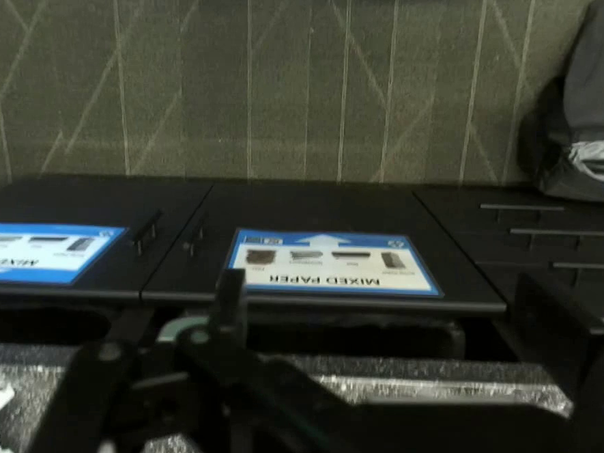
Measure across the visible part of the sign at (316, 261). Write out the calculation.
Physical span ≈ 28.2 cm
Endpoints: (230, 258), (423, 265)
Apparent span = √((423 − 230)² + (265 − 258)²) = 193 px
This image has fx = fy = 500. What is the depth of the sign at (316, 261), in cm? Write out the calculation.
Depth = focal length × physical span ÷ apparent span = 500 × 28.2 ÷ 193 = 73.1 cm
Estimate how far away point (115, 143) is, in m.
1.256
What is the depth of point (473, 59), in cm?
116.7
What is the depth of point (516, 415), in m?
0.083
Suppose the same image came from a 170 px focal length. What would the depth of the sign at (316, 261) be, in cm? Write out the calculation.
Depth = focal length × physical span ÷ apparent span = 170 × 28.2 ÷ 193 = 24.8 cm
